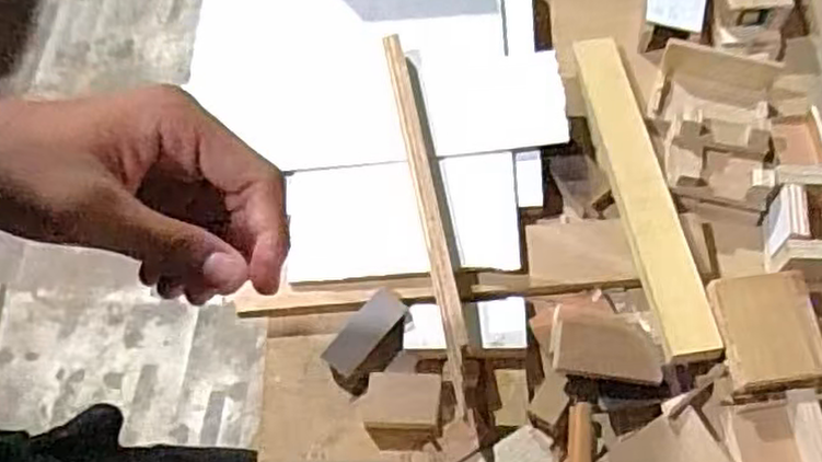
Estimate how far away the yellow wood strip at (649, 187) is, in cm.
67.5
